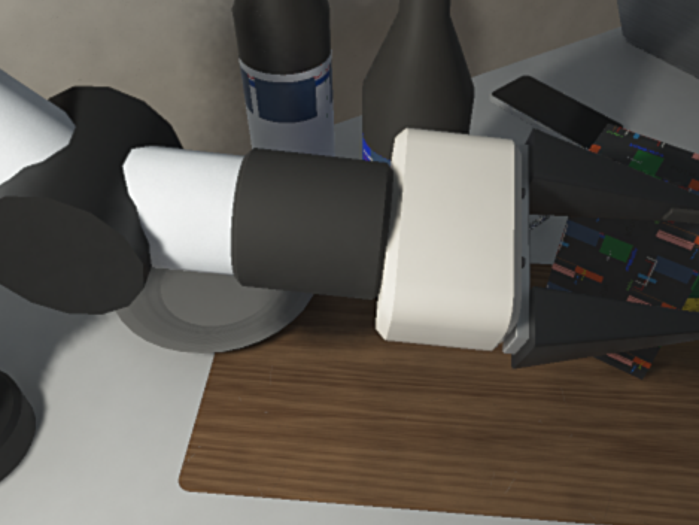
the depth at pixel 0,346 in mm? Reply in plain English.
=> Roughly 544 millimeters.
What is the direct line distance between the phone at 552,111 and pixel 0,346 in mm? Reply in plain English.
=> ~594 millimeters
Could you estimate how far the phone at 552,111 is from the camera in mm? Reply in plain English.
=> 753 millimeters.
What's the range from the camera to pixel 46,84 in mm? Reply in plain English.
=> I'd estimate 741 millimeters.
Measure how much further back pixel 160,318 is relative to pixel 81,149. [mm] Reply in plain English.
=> Around 268 millimeters deeper.
